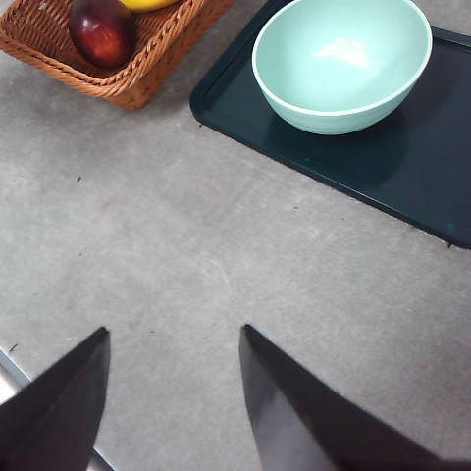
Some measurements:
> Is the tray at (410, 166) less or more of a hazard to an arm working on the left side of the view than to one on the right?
less
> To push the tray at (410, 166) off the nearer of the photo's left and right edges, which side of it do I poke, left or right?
left
